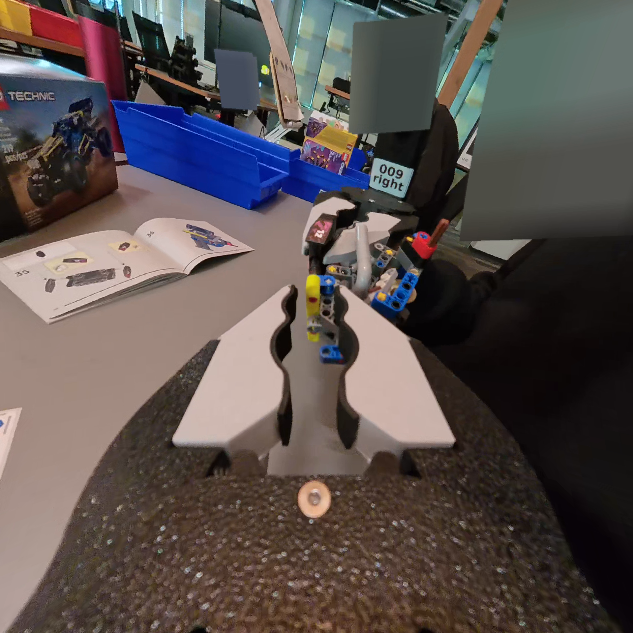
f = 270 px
The distance between the lens and the spot at pixel [363, 294] is 151 mm.
Between the spot at pixel [407, 152] and the spot at pixel [172, 158], the one closer to the camera is the spot at pixel [407, 152].
In this image, the depth of the spot at pixel [626, 269] is roughly 196 mm.
Of the spot at pixel [493, 321] and the spot at pixel [93, 428], the camera is farther from the spot at pixel [493, 321].
The spot at pixel [567, 522] has a depth from the camera of 180 mm.
